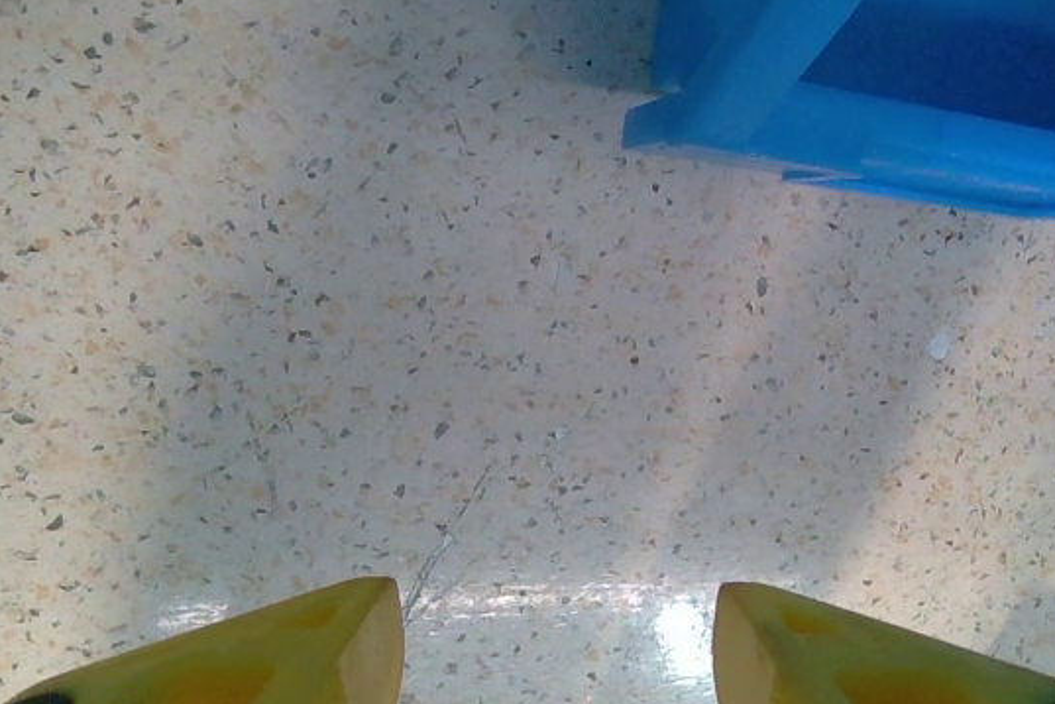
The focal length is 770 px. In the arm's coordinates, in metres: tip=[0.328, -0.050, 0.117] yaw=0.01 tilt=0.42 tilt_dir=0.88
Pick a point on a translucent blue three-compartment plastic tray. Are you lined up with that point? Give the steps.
Translucent blue three-compartment plastic tray: pixel (928, 36)
Spot straight below the gripper: (443, 414)
Offset right in the image ≈ 0.133 m
Offset up in the image ≈ 0.097 m
Image right, in the arm's axes = (cos(yaw), sin(yaw)) = (cos(0.01), sin(0.01)) = (1.000, 0.010)
Image up, in the arm's axes = (-sin(yaw), cos(yaw)) = (-0.010, 1.000)
Move = offset right × image right + offset up × image up = 0.133 × (1.000, 0.010) + 0.097 × (-0.010, 1.000) = (0.132, 0.098) m
New position = tip + move = (0.328, -0.050) + (0.132, 0.098) = (0.460, 0.048) m
Distance to move = √(0.132² + 0.098²) = 0.164 m
Lined up (within 0.02 m)? 0.164 ≥ 0.02, so no
